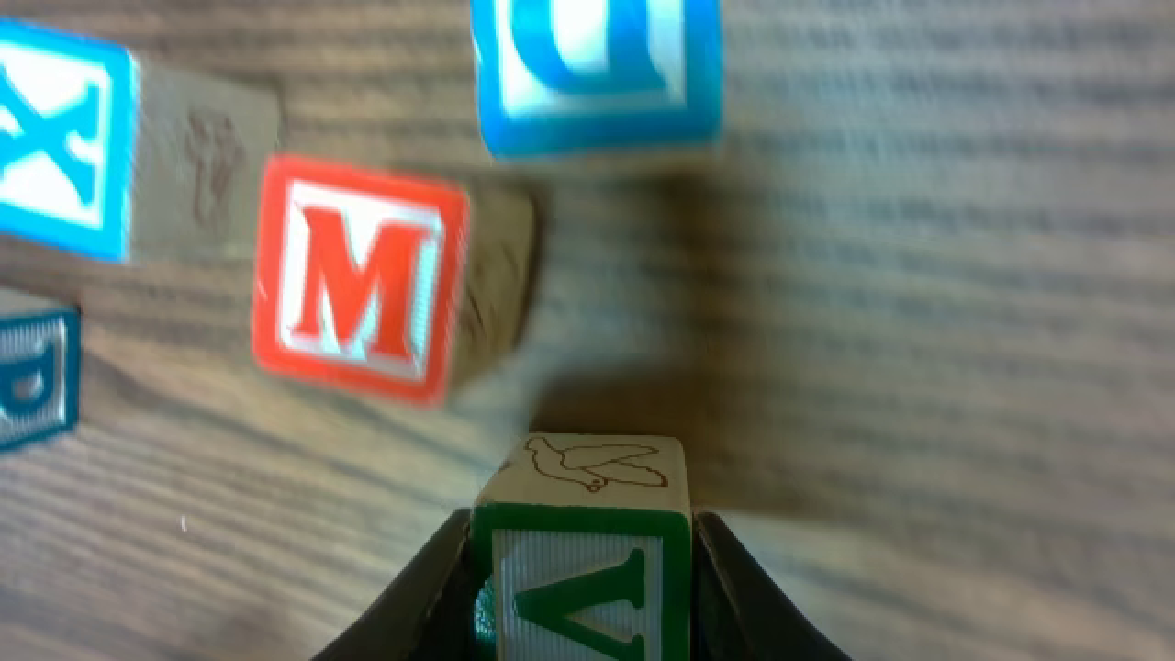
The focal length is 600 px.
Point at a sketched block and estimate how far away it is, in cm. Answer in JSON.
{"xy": [393, 250], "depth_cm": 7.8}
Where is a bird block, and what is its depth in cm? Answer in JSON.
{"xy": [581, 533], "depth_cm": 7.6}
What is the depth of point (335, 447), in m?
0.121
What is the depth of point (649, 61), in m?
0.068
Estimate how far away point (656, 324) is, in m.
0.104
